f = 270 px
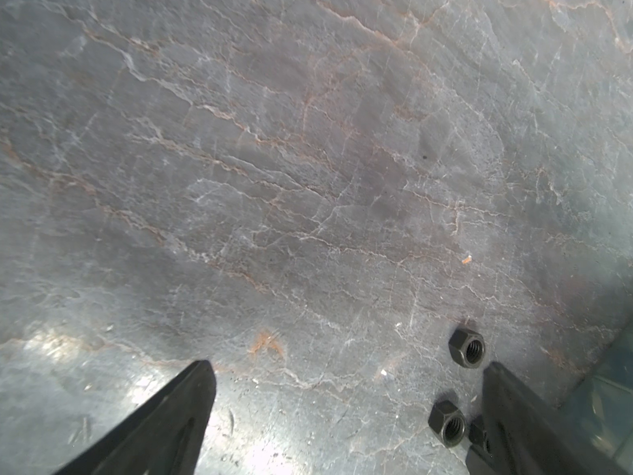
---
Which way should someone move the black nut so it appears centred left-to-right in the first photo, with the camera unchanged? Left
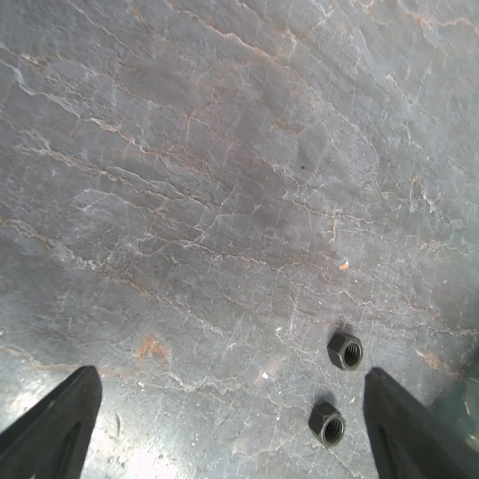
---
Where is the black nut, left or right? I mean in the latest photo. Right
